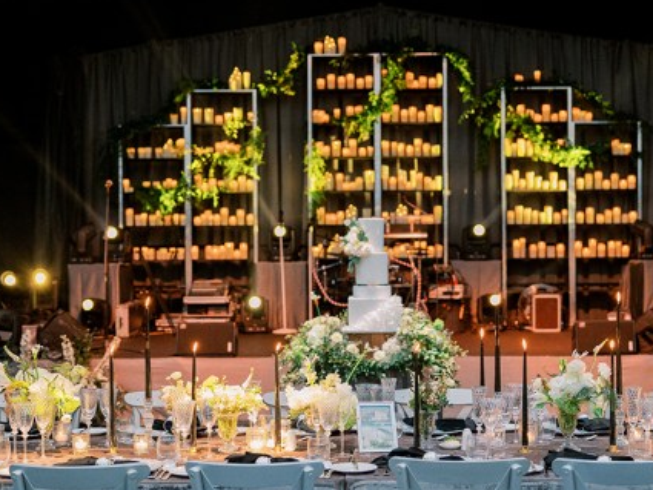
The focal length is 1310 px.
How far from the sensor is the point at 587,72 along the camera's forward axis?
1386 cm

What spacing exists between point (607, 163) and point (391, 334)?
6.21 meters

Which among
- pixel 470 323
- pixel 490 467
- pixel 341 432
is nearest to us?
pixel 490 467

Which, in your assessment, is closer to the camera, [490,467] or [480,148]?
[490,467]

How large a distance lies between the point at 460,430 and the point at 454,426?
6 centimetres

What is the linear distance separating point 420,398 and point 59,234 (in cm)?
867

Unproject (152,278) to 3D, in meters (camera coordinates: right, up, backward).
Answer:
(-1.67, -0.33, -12.72)

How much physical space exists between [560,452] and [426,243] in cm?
884

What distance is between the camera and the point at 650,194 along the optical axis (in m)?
13.7

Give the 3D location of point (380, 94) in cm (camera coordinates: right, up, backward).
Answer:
(54, 152, -1324)

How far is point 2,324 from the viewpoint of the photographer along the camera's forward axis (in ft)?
36.9

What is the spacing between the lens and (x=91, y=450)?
4.80 metres

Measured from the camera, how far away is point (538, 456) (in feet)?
14.9

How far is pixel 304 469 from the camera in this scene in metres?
3.80

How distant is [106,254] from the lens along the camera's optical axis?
11.4 m

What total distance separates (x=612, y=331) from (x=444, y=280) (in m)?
2.41

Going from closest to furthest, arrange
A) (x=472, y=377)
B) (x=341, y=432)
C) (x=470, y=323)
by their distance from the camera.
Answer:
(x=341, y=432) < (x=472, y=377) < (x=470, y=323)

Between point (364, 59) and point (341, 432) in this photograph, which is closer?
point (341, 432)

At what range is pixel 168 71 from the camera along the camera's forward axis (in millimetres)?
13944

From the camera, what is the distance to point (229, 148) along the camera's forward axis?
1332 centimetres

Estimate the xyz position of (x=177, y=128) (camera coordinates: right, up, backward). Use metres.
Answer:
(-1.53, 1.20, -13.56)

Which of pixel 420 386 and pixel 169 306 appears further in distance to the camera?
pixel 169 306

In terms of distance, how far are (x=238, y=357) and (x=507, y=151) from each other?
4.16 metres
